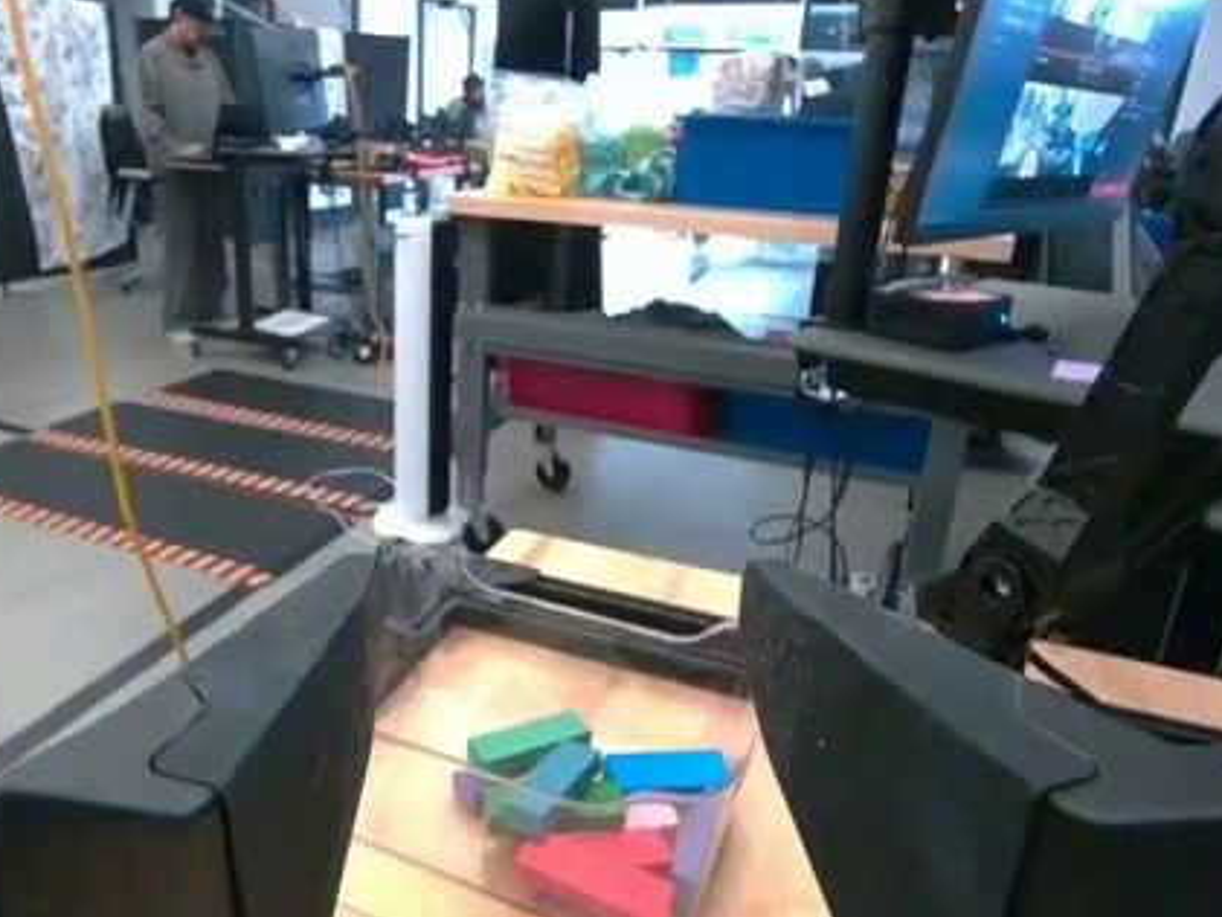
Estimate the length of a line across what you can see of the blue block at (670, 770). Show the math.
Physical size: about 7.1 cm
Endpoints: (608, 773), (730, 769)
Apparent size = sqrt((730 - 608)^2 + (773 - 769)^2) = 122 px
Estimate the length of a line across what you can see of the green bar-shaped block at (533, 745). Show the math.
Physical size: about 7.3 cm
Endpoints: (473, 762), (591, 730)
Apparent size = sqrt((591 - 473)^2 + (762 - 730)^2) = 122 px
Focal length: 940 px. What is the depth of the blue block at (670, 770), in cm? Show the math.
Depth = focal length * physical size / apparent size = 940 * 7.1 / 122 = 54.7 cm
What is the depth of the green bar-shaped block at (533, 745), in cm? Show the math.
Depth = focal length * physical size / apparent size = 940 * 7.3 / 122 = 56.2 cm
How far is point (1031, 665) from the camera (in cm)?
68.1
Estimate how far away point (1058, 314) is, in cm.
122.8
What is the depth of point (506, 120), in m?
2.264
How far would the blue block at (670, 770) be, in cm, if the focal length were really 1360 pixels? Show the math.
Depth = focal length * physical size / apparent size = 1360 * 7.1 / 122 = 79.1 cm
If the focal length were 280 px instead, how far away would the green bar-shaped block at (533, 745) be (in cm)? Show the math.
Depth = focal length * physical size / apparent size = 280 * 7.3 / 122 = 16.8 cm
